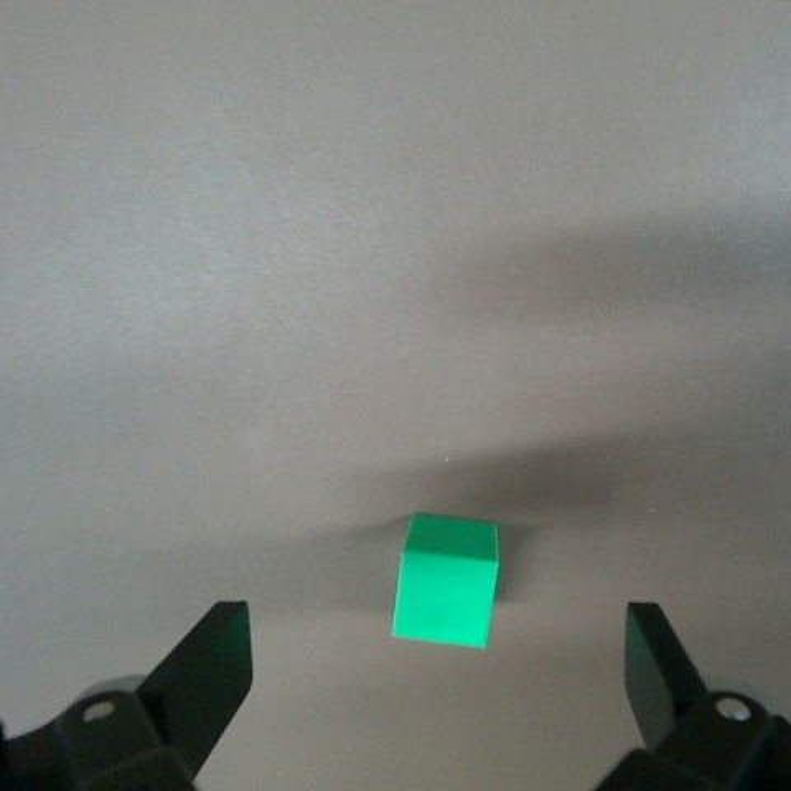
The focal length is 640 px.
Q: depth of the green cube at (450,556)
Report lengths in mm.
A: 219 mm.
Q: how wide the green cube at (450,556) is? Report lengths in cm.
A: 3.3 cm.
